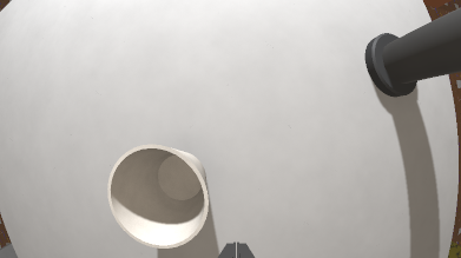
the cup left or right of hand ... left
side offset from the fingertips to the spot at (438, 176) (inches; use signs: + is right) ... +13.4
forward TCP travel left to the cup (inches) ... 5.1
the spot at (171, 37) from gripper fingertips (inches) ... 9.8
